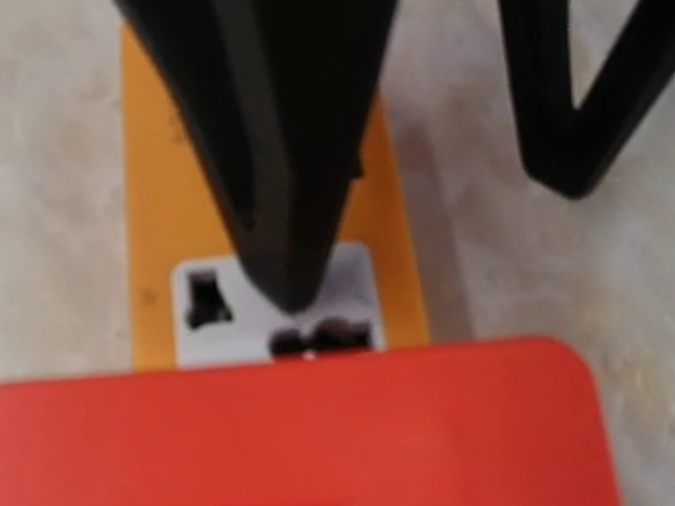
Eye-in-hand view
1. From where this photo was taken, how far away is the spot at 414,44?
about 208mm
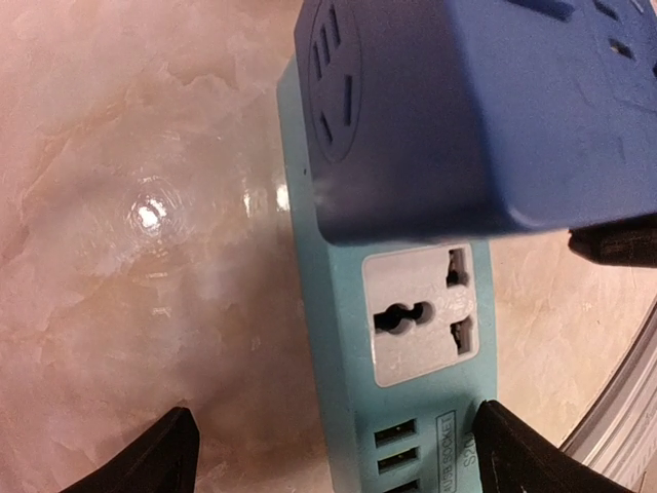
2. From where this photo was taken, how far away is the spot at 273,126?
about 109mm
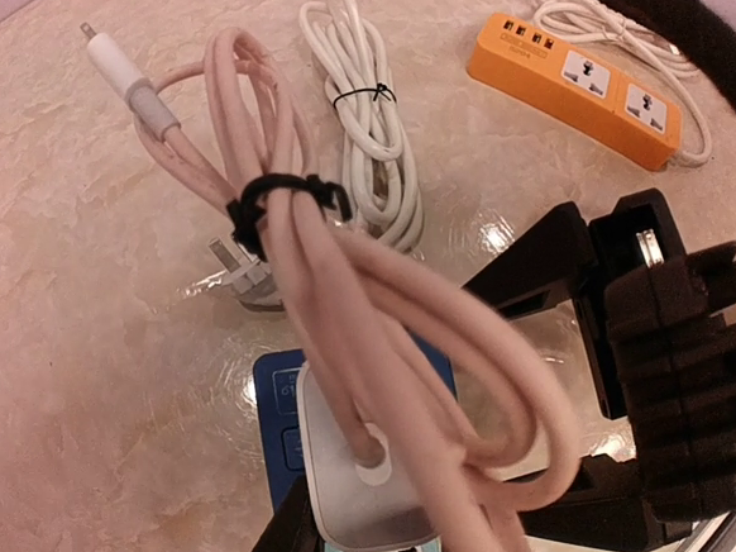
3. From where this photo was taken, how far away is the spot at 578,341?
about 227mm
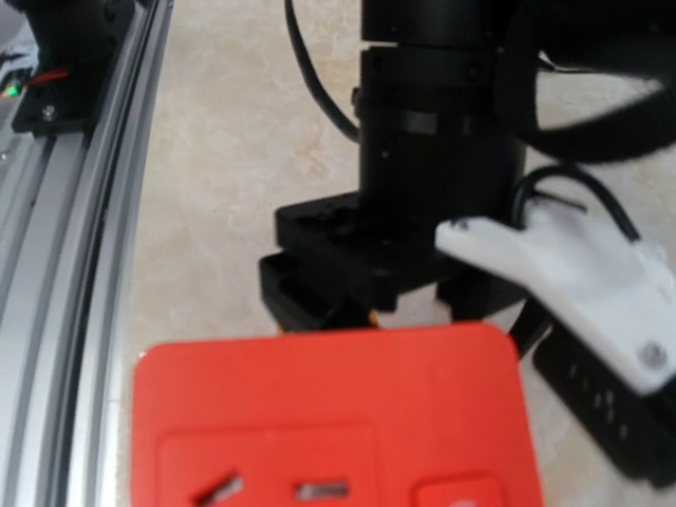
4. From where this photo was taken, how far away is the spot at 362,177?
about 179mm
